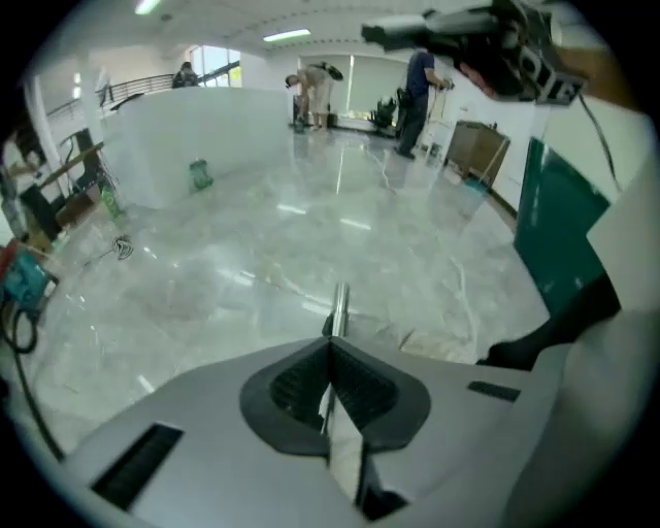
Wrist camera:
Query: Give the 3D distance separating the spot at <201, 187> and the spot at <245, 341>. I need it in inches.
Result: 35.1in
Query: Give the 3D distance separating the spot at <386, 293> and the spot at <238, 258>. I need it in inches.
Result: 16.1in
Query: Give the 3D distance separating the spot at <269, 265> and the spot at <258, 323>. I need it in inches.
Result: 6.1in
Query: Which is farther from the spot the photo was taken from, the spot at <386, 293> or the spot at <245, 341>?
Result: the spot at <386, 293>
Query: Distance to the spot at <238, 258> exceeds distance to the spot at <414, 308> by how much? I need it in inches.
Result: 2.1in
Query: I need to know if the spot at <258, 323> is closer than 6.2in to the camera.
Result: no
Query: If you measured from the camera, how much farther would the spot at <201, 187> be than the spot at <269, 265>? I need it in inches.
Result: 11.1in
